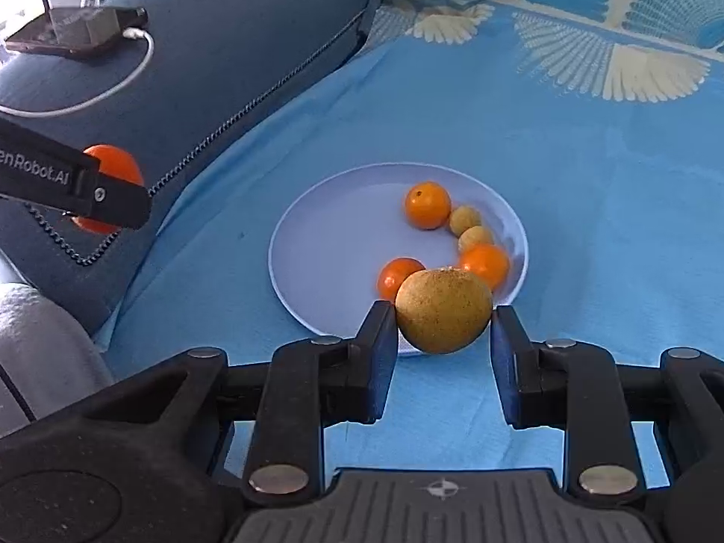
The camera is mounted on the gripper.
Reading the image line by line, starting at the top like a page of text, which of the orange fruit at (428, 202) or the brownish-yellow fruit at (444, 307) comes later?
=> the brownish-yellow fruit
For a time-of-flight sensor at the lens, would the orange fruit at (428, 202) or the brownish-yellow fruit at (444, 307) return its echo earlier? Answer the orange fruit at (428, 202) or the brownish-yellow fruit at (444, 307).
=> the brownish-yellow fruit
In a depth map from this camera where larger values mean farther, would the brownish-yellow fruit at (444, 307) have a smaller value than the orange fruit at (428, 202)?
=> yes
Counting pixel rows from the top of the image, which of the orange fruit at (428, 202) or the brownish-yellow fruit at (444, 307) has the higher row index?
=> the brownish-yellow fruit
